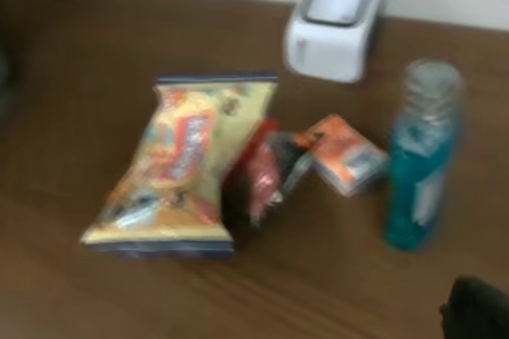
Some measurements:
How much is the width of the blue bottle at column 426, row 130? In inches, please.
1.6 in
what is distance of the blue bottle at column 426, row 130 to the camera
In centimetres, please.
33.0 cm
